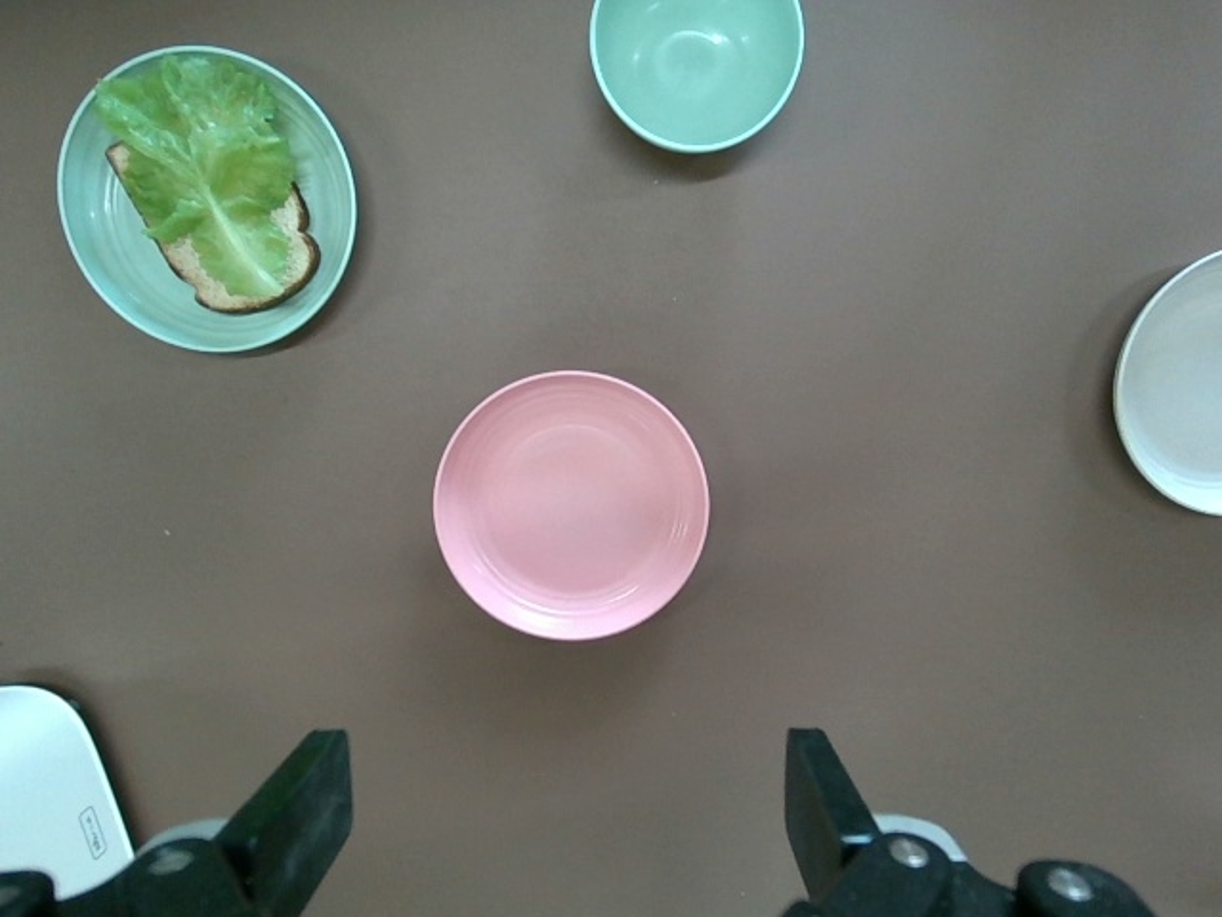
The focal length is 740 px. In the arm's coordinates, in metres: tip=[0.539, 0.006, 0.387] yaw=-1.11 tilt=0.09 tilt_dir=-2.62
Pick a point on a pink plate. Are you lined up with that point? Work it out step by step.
Pink plate: pixel (571, 505)
Spot straight below the gripper: (600, 459)
Error right in the picture ≈ -0.023 m
Error up in the picture ≈ -0.035 m
Picture right, in the arm's axes = (cos(yaw), sin(yaw)) = (cos(-1.11), sin(-1.11)) = (0.445, -0.896)
Picture up, in the arm's axes = (-sin(yaw), cos(yaw)) = (0.896, 0.445)
Move = error right × picture right + error up × picture up = -0.023 × (0.445, -0.896) + (-0.035) × (0.896, 0.445) = (-0.042, 0.005) m
Target = tip + move = (0.539, 0.006) + (-0.042, 0.005) = (0.497, 0.011) m
Distance to move = √((-0.042)² + 0.005²) = 0.042 m
Lined up (within 0.02 m)? 0.042 ≥ 0.02, so no
